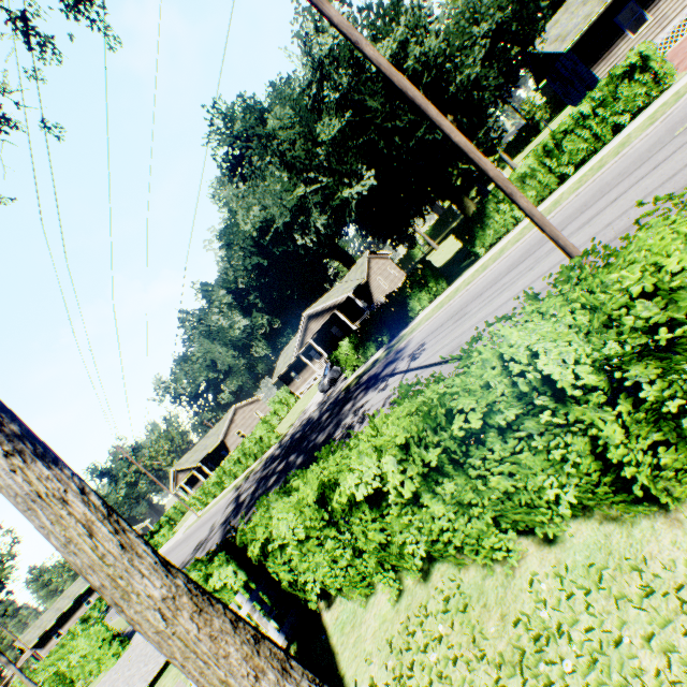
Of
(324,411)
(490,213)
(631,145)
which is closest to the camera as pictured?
(631,145)

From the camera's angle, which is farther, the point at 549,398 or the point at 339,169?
the point at 339,169

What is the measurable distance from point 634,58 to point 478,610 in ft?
64.3

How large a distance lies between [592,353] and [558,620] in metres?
2.47

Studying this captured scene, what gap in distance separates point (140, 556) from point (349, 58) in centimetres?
1730

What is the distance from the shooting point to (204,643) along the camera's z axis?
12.4ft

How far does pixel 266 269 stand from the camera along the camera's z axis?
58.8 meters

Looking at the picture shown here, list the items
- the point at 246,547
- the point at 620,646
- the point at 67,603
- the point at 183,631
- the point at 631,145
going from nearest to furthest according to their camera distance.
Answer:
1. the point at 620,646
2. the point at 183,631
3. the point at 246,547
4. the point at 631,145
5. the point at 67,603

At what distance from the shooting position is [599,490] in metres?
3.07

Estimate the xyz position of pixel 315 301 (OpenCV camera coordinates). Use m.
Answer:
(-5.76, -8.59, 69.56)

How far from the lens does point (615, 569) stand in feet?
10.2

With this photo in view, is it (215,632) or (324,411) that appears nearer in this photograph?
(215,632)

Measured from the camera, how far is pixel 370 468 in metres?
4.02

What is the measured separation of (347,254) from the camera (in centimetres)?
6069

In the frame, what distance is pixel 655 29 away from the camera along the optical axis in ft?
63.0

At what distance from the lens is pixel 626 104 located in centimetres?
1403

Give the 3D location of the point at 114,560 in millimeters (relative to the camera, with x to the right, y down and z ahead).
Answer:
(-2520, 2390, 3777)

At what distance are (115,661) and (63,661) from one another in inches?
146

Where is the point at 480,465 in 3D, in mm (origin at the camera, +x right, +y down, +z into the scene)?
(1365, 1215, 3426)

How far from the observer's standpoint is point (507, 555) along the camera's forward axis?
161 inches

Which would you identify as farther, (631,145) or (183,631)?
(631,145)

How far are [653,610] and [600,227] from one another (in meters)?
9.22

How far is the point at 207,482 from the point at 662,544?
42.6m
